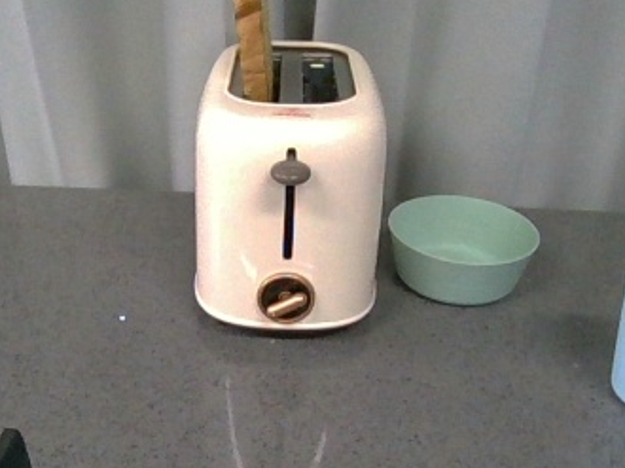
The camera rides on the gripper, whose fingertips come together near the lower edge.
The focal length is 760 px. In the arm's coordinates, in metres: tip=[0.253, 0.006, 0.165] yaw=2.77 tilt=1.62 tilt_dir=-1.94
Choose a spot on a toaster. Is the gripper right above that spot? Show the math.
Toaster: at (286, 186)
Spot straight below the gripper: below the image
Error right in the image ≈ 0.013 m
Error up in the image ≈ 0.374 m
Image right, in the arm's axes = (cos(yaw), sin(yaw)) = (cos(2.77), sin(2.77)) = (-0.932, 0.363)
Image up, in the arm's axes = (-sin(yaw), cos(yaw)) = (-0.363, -0.932)
Move = error right × image right + error up × image up = 0.013 × (-0.932, 0.363) + 0.374 × (-0.363, -0.932) = (-0.148, -0.344) m
New position = tip + move = (0.253, 0.006) + (-0.148, -0.344) = (0.105, -0.338) m
Length of the move = √((-0.148)² + (-0.344)²) = 0.374 m
Lined up (within 0.02 m)? 0.374 ≥ 0.02, so no
